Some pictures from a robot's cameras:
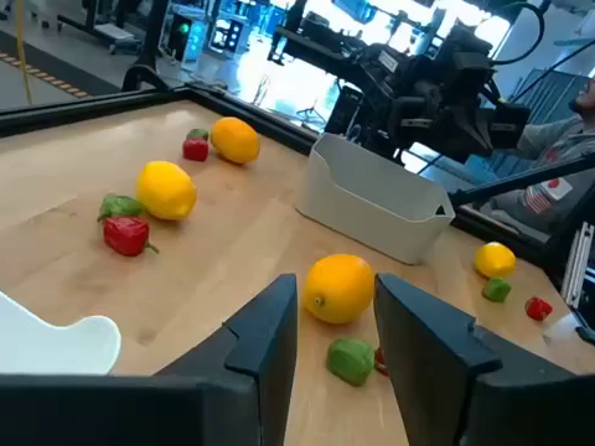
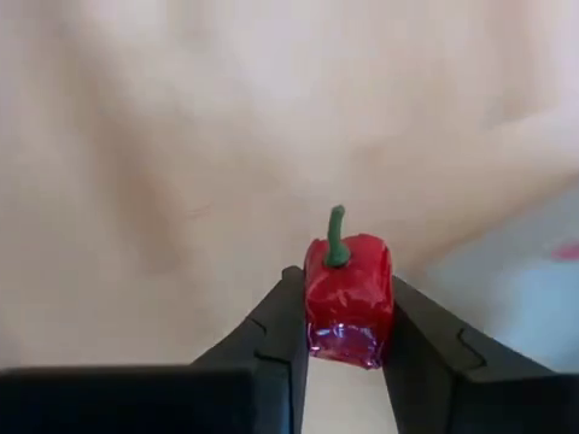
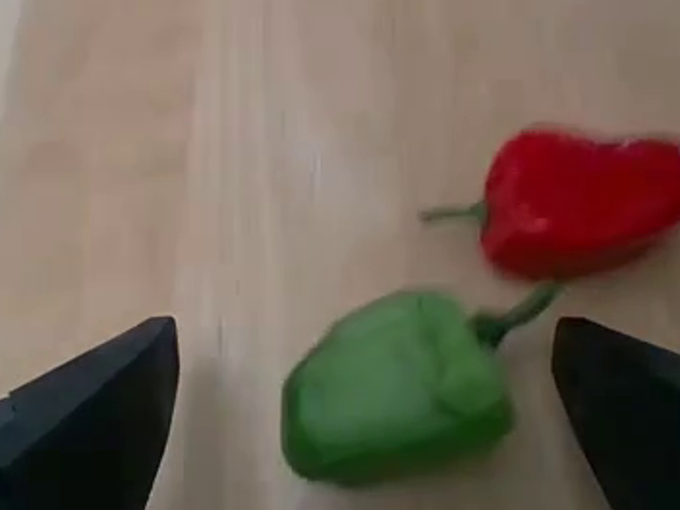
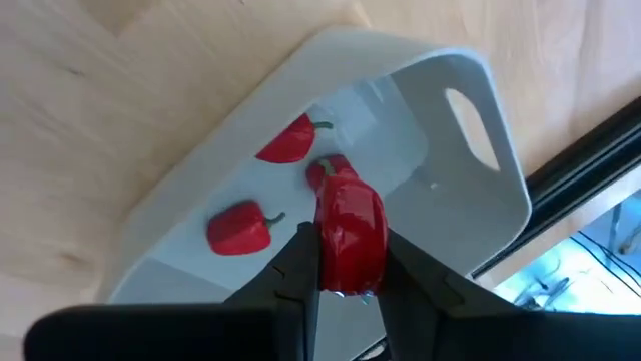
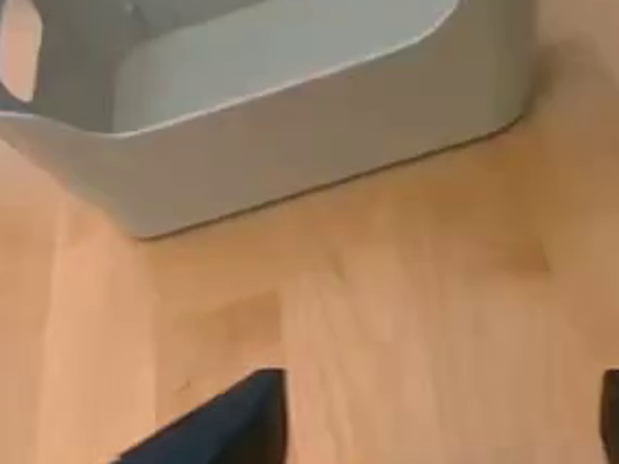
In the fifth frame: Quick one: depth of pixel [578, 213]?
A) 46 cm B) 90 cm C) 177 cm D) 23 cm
D
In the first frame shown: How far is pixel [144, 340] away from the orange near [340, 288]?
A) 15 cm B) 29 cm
A
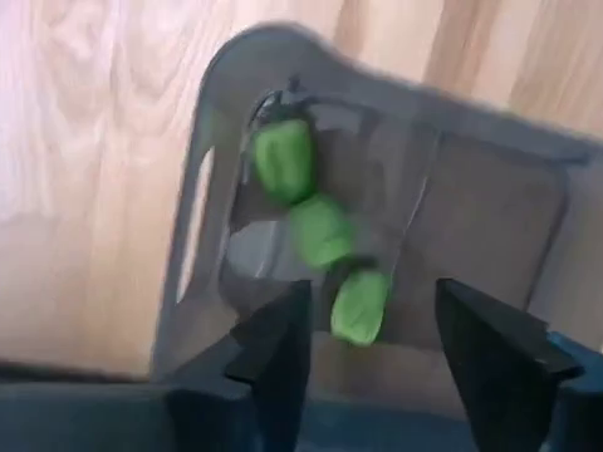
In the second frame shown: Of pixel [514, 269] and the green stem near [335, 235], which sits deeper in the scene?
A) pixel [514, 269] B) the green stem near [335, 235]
A
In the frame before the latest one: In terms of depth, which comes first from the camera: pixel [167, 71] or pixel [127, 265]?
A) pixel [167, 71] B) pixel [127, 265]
B
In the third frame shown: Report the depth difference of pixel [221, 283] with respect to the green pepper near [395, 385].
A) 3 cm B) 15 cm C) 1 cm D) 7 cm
A
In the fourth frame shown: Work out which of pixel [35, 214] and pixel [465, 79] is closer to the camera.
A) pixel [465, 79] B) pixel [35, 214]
A
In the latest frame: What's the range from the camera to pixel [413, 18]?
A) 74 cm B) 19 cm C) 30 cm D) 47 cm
B
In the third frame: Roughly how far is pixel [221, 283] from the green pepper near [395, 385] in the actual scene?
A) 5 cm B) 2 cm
A
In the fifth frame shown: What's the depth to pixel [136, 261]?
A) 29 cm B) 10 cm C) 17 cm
A
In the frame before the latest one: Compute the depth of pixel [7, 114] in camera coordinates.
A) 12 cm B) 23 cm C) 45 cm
B
